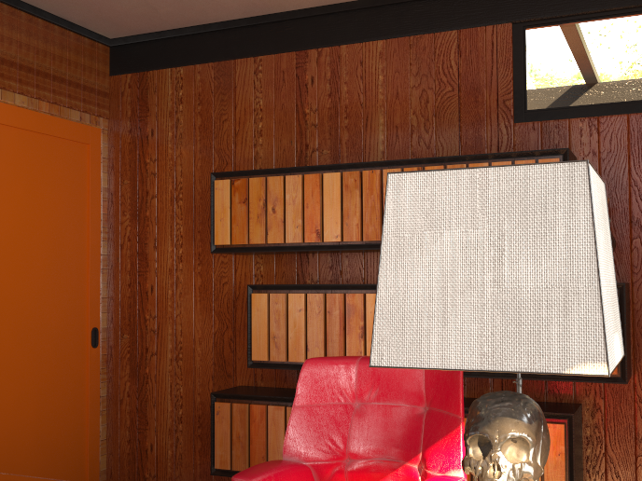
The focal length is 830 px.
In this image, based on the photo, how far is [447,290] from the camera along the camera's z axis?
3.70 ft

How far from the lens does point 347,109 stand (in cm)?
404

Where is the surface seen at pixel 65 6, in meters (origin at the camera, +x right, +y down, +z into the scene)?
(-1.26, -1.15, 4.04)

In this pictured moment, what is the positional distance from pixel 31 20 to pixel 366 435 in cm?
267

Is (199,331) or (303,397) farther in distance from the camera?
(199,331)

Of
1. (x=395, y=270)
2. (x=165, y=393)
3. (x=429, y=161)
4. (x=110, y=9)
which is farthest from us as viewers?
(x=165, y=393)

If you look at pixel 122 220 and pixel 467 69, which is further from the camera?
pixel 122 220

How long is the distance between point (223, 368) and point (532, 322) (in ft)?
10.8

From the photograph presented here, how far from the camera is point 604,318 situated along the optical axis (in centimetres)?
104

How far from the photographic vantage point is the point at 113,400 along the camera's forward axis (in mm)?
4503

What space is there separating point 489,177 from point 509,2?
2.88 m

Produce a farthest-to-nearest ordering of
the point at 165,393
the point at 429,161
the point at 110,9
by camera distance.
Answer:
the point at 165,393 > the point at 110,9 > the point at 429,161

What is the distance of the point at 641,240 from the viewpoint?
11.5ft

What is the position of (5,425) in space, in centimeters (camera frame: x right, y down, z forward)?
(-148, 87, 384)

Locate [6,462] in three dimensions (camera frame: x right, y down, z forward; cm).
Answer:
(-148, 104, 384)

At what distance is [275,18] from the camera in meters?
4.19

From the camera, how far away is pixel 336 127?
4060 millimetres

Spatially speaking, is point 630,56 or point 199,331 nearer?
point 630,56

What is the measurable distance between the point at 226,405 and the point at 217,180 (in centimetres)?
107

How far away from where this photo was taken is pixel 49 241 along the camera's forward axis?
416 centimetres

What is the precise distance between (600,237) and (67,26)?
372cm

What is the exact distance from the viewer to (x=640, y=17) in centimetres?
356

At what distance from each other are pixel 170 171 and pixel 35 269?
0.87m
